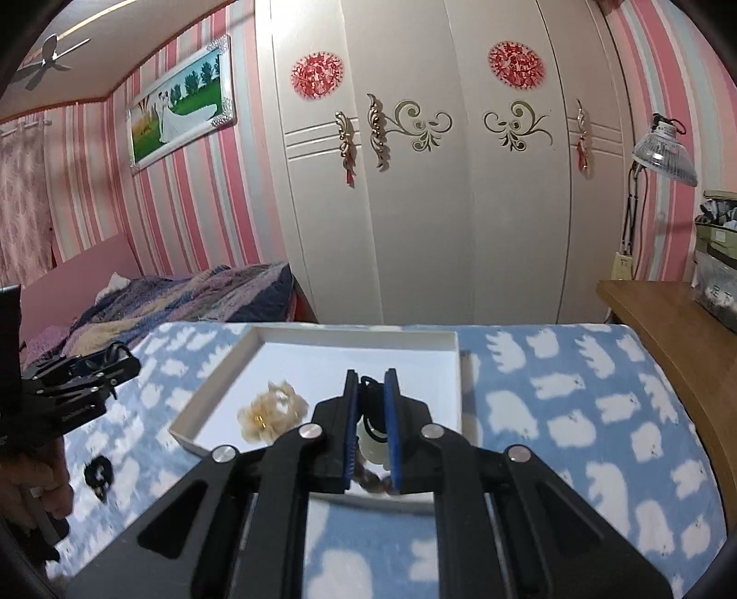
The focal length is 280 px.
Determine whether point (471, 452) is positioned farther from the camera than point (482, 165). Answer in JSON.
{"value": false}

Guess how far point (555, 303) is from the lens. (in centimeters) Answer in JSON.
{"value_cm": 100.7}

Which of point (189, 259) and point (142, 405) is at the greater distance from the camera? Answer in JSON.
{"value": "point (189, 259)"}

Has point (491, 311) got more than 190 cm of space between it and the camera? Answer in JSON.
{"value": false}

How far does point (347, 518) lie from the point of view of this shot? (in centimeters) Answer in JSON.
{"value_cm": 19.6}

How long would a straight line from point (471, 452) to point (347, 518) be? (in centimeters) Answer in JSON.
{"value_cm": 20.3}

